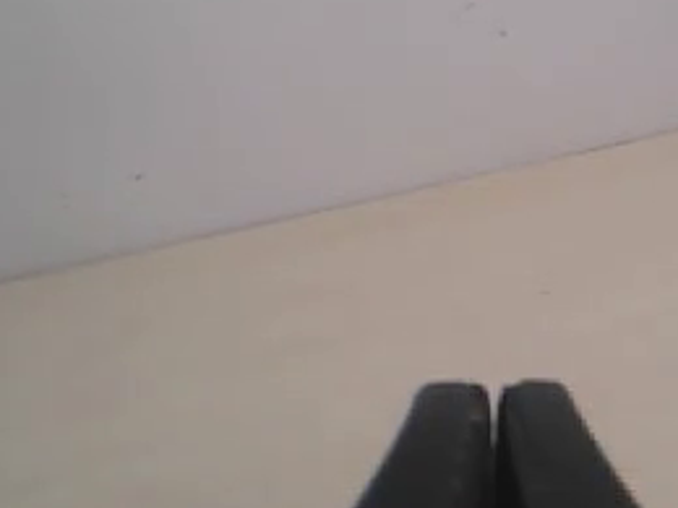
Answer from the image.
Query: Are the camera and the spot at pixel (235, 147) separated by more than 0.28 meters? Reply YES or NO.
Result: YES
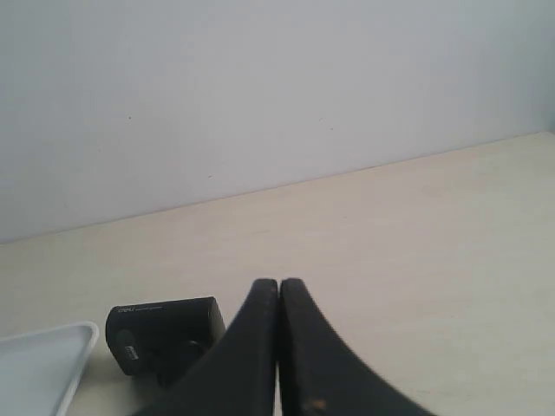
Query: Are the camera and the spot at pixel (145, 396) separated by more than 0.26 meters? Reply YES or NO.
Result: YES
